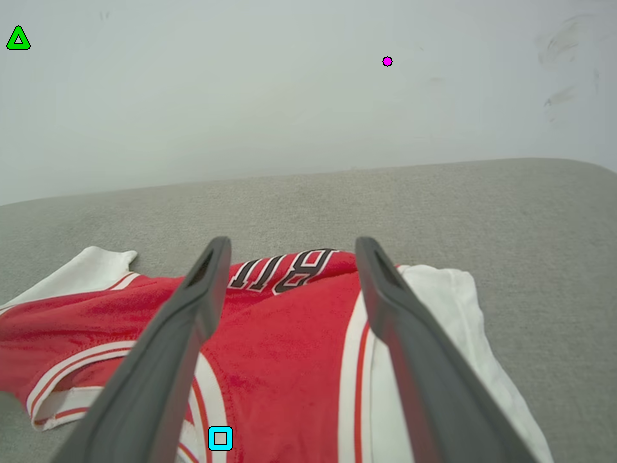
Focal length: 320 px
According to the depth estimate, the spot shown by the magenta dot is 528 mm from the camera.
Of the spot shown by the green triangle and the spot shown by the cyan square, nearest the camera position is the spot shown by the cyan square.
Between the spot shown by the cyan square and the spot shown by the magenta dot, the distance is 566 mm.
